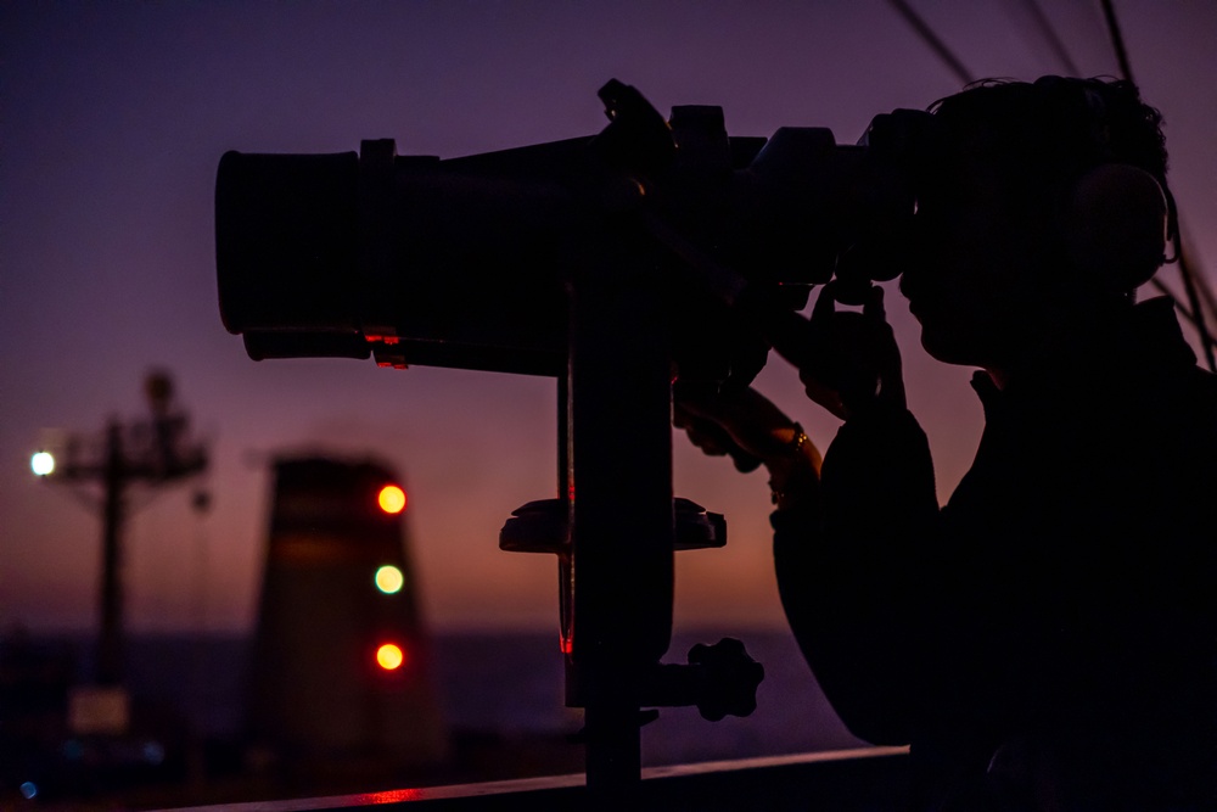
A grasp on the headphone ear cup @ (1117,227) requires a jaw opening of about 8 centimeters.
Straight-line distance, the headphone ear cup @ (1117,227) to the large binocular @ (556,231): 42 centimeters.
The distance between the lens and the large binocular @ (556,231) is 114 centimeters.
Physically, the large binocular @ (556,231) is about 54 centimeters in length.
